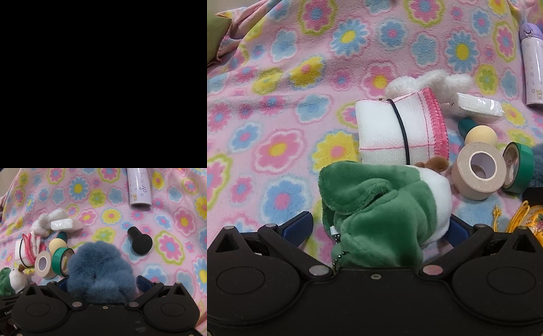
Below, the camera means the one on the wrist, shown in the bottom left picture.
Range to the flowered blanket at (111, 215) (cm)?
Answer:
Roughly 24.1 cm
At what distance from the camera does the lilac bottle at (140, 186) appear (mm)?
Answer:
Roughly 200 mm
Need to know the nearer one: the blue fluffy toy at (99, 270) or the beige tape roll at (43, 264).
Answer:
The blue fluffy toy
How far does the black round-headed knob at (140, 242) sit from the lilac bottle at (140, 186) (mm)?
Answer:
Roughly 169 mm
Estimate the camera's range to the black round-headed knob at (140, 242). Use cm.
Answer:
Roughly 15.6 cm
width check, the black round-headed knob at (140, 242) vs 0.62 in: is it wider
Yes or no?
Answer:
Yes
